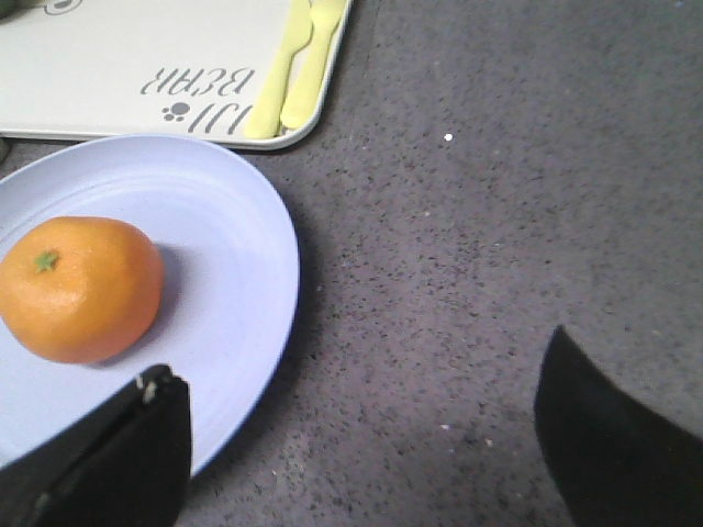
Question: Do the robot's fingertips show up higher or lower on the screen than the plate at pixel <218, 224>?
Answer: The robot's fingertips are lower in the camera image.

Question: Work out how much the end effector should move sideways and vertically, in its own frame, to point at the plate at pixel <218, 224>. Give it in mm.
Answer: To line the gripper up with the plate at pixel <218, 224> in its own frame, it should move 81 mm left and 26 mm down.

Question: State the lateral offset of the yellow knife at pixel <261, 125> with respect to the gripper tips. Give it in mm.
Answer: The lateral shift required before the jaws line up with the yellow knife at pixel <261, 125> is 62 mm left.

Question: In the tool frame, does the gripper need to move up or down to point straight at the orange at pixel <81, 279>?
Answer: In the end effector's frame, the vertical direction toward the orange at pixel <81, 279> is down.

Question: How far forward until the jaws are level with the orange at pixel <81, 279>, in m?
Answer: To be level with the orange at pixel <81, 279>, the gripper must still advance 0.126 m.

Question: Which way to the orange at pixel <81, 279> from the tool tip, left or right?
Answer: To reach the orange at pixel <81, 279>, the hand has to go left.

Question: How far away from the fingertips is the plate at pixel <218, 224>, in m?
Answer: The plate at pixel <218, 224> sits 0.221 m from the gripper's fingertips.

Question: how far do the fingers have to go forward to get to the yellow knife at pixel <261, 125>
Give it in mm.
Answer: The approach-axis offset between the TCP and the yellow knife at pixel <261, 125> is 264 mm.

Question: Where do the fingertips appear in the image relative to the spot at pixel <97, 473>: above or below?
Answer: In the image, the fingertips are above the spot at pixel <97, 473>.

